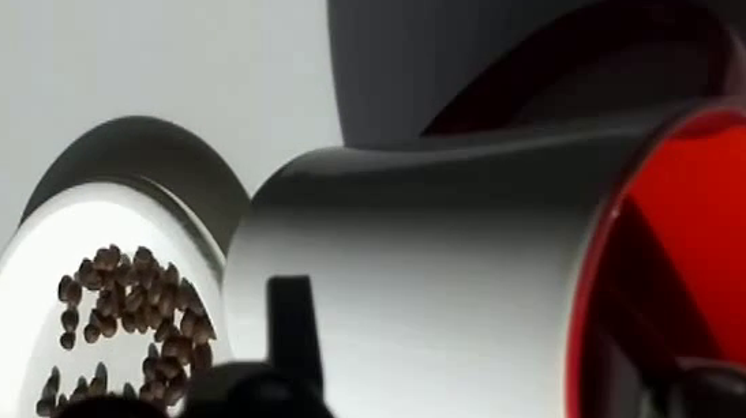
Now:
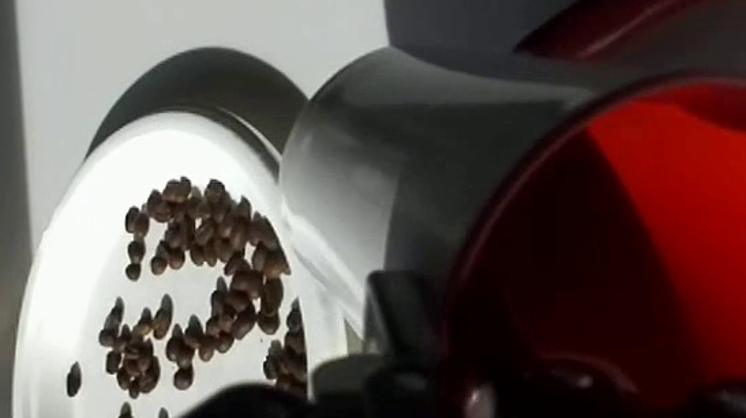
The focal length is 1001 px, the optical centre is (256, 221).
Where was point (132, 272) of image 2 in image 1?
[67, 341]
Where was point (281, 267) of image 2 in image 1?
[208, 332]
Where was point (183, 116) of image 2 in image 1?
[107, 186]
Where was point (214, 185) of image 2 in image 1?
[142, 253]
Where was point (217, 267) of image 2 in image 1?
[148, 334]
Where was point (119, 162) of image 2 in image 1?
[48, 233]
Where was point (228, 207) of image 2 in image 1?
[156, 274]
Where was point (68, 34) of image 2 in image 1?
out of view
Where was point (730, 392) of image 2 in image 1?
on the gripper
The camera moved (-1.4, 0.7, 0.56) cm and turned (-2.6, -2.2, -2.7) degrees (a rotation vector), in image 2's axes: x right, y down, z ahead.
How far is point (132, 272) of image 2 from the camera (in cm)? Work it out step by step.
Same point in image 1: (67, 341)
Lens distortion: small
Without the rotation = (67, 341) rotated by (2.6, 2.2, 2.7) degrees = (103, 286)
Parallax in x = 103 - 132 = -29 px
Pixels from centre = 103 - 256 = -153 px
Depth = (focal length * move right - pixels from centre * move ahead) / parallax = (1001 * (-1.4) - (-153) * 0.56) / (-29) = (-1401.4 - (-85.68)) / (-29) = -1315.72 / (-29) = 45.4 cm
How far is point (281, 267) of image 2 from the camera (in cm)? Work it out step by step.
Same point in image 1: (208, 332)
Lens distortion: small
Without the rotation = (208, 332) rotated by (2.6, 2.2, 2.7) degrees = (242, 285)
Parallax in x = 242 - 281 = -39 px
Pixels from centre = 242 - 256 = -14 px
Depth = (focal length * move right - pixels from centre * move ahead) / parallax = (1001 * (-1.4) - (-14) * 0.56) / (-39) = (-1401.4 - (-7.84)) / (-39) = -1393.56 / (-39) = 35.7 cm
